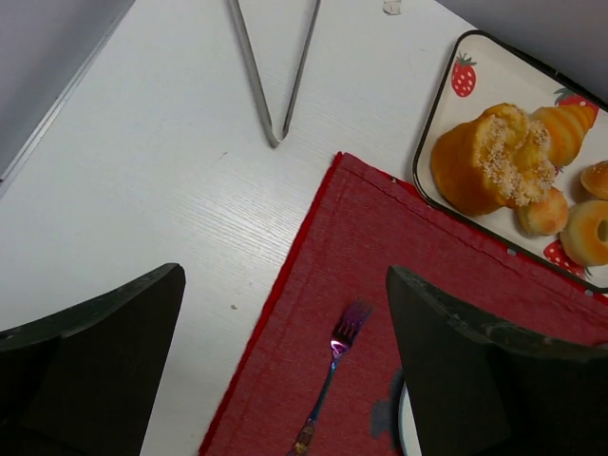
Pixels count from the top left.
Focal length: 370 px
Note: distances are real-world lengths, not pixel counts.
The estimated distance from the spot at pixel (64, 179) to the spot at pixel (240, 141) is 18.5 cm.
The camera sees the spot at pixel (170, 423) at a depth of 36.9 cm.
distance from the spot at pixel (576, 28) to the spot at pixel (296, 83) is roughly 38.2 cm
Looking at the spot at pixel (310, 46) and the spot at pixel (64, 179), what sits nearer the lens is the spot at pixel (64, 179).
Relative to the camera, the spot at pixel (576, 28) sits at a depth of 48.9 cm.
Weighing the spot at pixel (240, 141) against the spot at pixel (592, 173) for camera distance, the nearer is the spot at pixel (240, 141).
